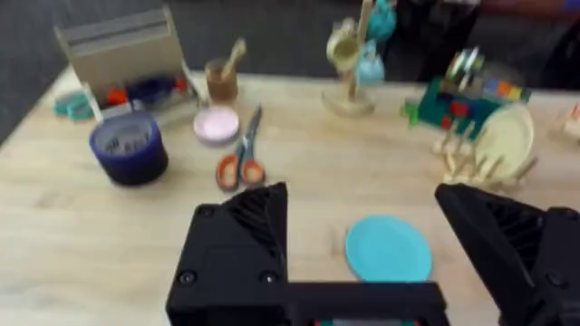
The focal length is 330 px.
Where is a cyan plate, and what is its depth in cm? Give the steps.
Location: (388, 248)
Edges: (344, 248), (430, 248)
Apparent size = 430 - 344 = 86 px
Actual size ≈ 11.8 cm
Depth = focal length · actual size / apparent size = 330 · 11.8 / 86 = 45.3 cm
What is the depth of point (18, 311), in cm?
39.4
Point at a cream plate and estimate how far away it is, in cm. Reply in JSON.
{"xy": [506, 137], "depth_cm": 49.9}
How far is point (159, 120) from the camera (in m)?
0.598
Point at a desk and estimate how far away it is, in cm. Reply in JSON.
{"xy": [73, 236], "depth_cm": 45.7}
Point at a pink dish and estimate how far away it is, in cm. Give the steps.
Location: (216, 124)
Edges: (193, 126), (239, 126)
Apparent size = 239 - 193 = 46 px
Actual size ≈ 8.2 cm
Depth = focal length · actual size / apparent size = 330 · 8.2 / 46 = 58.8 cm
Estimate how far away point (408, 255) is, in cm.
44.6
